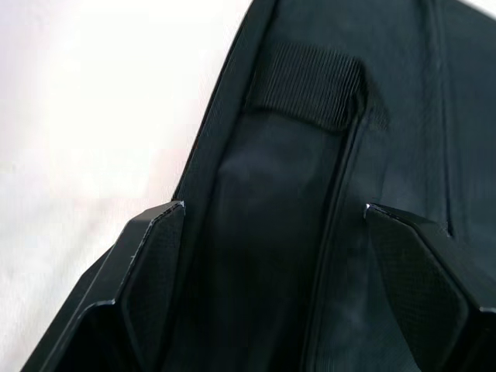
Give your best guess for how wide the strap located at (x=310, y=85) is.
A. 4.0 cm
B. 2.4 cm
A

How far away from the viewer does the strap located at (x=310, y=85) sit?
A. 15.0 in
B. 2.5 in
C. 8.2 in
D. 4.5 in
D

